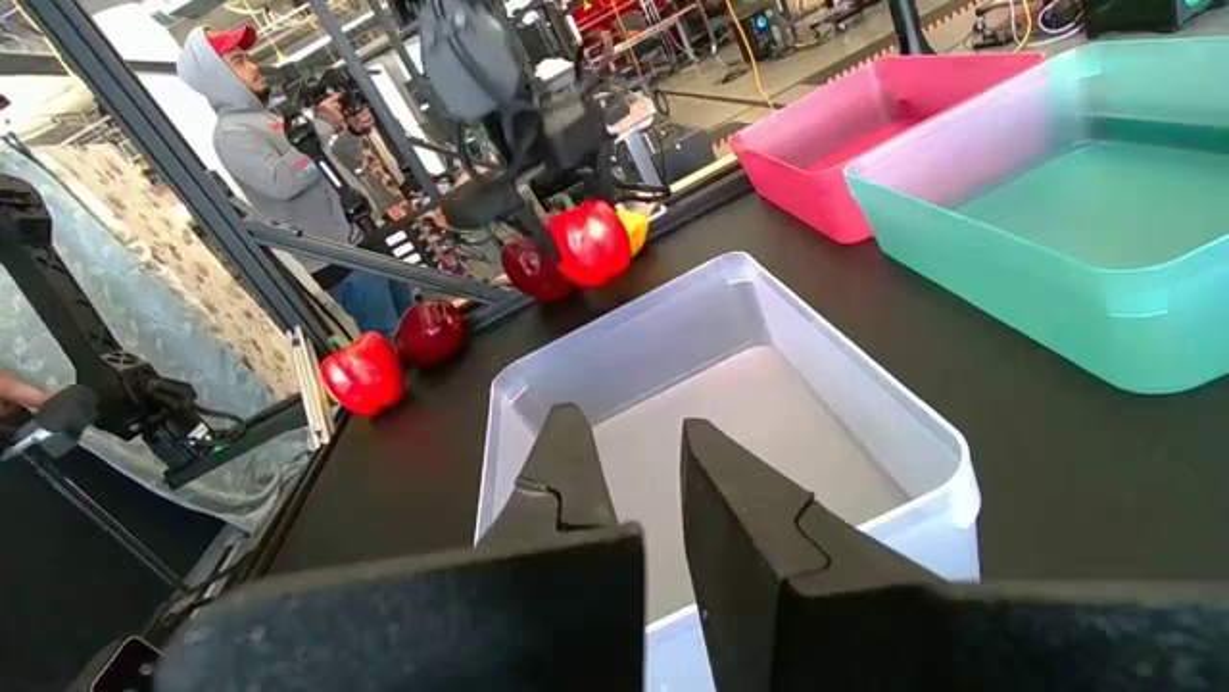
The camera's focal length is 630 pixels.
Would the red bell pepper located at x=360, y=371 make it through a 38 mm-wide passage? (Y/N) N
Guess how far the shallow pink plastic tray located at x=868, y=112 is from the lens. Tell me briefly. Estimated at 742 mm.
